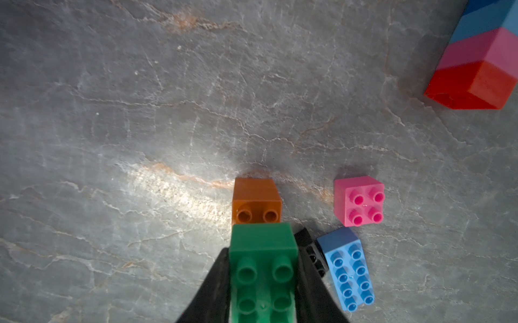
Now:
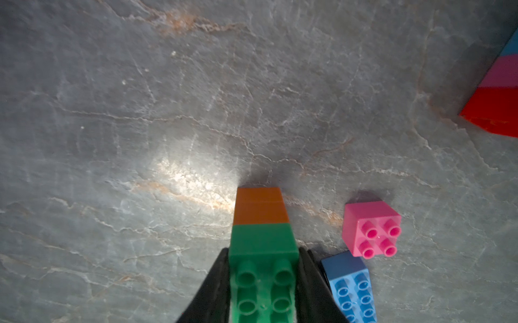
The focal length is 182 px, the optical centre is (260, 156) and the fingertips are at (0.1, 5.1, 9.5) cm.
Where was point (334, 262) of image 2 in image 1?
[328, 238]
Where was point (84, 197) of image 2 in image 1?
[94, 180]
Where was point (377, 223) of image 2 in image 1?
[362, 192]
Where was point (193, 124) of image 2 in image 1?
[195, 108]
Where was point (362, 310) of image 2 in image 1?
[359, 284]
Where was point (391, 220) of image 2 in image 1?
[374, 188]
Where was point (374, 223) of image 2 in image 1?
[360, 191]
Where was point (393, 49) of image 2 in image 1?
[361, 40]
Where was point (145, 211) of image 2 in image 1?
[150, 193]
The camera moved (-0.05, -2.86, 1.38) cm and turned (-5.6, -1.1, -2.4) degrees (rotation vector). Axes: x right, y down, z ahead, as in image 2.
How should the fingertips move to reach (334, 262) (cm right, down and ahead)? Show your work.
Same point in image 1: (328, 238)
Lens distortion: small
Corrected for the turn = (328, 238) rotated by (5.6, 1.1, 2.4) degrees = (326, 221)
Parallax in y = 221 − 262 = -41 px
Pixels from centre = 221 − 156 = 65 px
Depth = (focal length × move down − pixels from centre × move ahead) / parallax = (182 × (-2.86) − 65 × 1.38) / (-41) = (-520.52 − 89.7) / (-41) = -610.22 / (-41) = 14.9 cm
Right of the camera ≈ 6.1 cm
Down from the camera ≈ 8.1 cm
Offset = (right, down, depth) − fingertips = (6.1, 8.1, 14.9) − (0.1, 5.1, 9.5) = (6.0, 3.0, 5.4) cm
Between the fingers? no
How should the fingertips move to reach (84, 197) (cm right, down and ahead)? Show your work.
Same point in image 1: (94, 180)
Lens distortion: small
Corrected for the turn = (94, 180) rotated by (5.6, 1.1, 2.4) degrees = (101, 155)
Parallax in y = 155 − 197 = -42 px
Pixels from centre = 155 − 156 = -1 px
Depth = (focal length × move down − pixels from centre × move ahead) / parallax = (182 × (-2.86) − (-1) × 1.38) / (-42) = (-520.52 − (-1.38)) / (-42) = -519.14 / (-42) = 12.4 cm
Right of the camera ≈ -12.0 cm
Down from the camera ≈ 2.6 cm
Offset = (right, down, depth) − fingertips = (-12.0, 2.6, 12.4) − (0.1, 5.1, 9.5) = (-12.1, -2.5, 2.9) cm
Between the fingers? no
